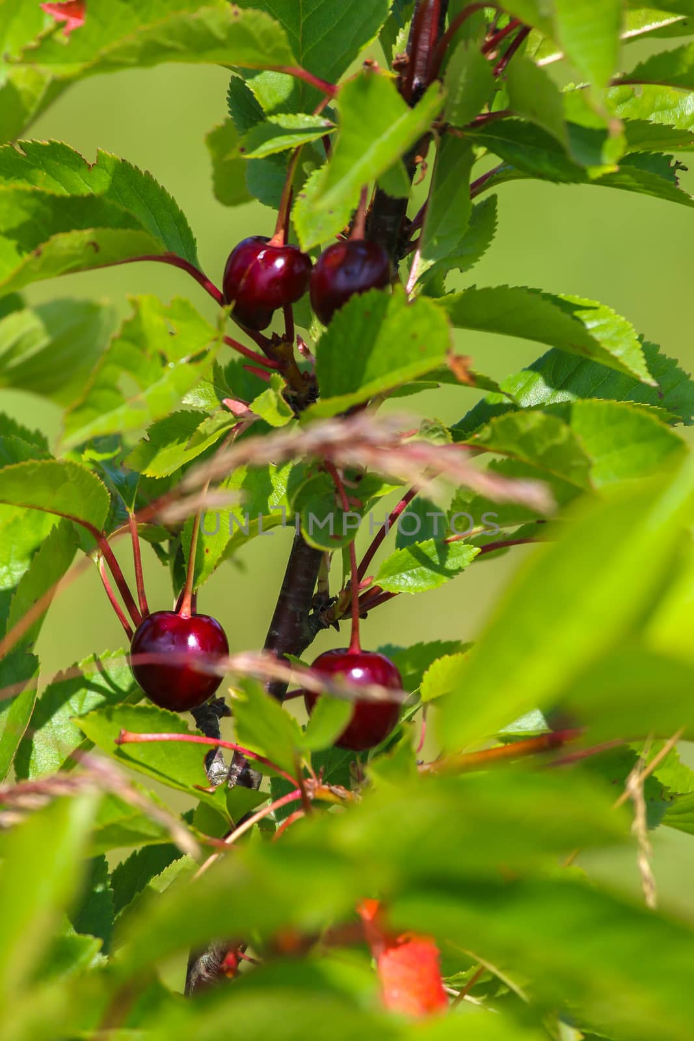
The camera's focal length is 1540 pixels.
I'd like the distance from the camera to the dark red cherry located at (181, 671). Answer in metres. About 0.297 m
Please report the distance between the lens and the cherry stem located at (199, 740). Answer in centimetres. About 27.3 cm
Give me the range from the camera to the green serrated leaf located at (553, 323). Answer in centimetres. About 27.8 cm
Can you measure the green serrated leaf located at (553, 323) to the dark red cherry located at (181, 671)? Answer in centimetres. About 9.7 cm
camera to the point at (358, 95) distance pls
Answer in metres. About 0.254 m
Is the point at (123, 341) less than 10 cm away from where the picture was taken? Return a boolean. False
